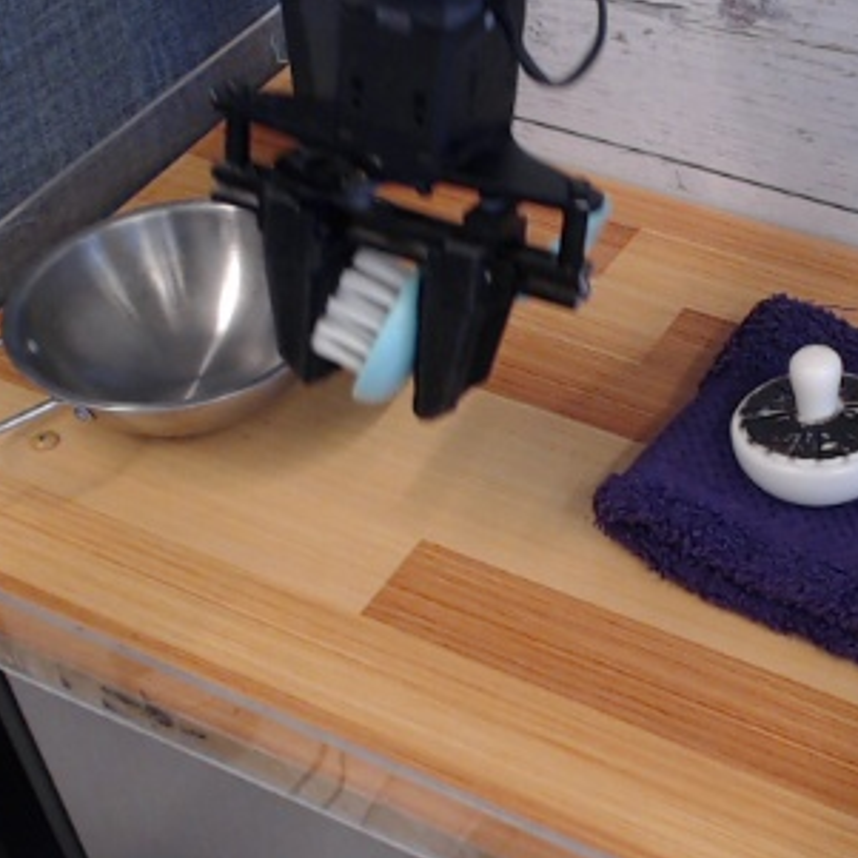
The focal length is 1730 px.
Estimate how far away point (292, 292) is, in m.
0.432
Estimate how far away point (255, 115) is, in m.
0.421
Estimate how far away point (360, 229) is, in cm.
42.8
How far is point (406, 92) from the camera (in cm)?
39.9
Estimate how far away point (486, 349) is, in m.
0.447
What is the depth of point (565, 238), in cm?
41.1
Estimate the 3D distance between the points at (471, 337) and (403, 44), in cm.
7.1
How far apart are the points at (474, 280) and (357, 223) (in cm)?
3.8
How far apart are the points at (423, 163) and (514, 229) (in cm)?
2.8
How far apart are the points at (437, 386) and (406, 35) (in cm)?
8.6
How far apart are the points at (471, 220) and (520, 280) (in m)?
0.018
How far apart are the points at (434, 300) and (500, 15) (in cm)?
7.0
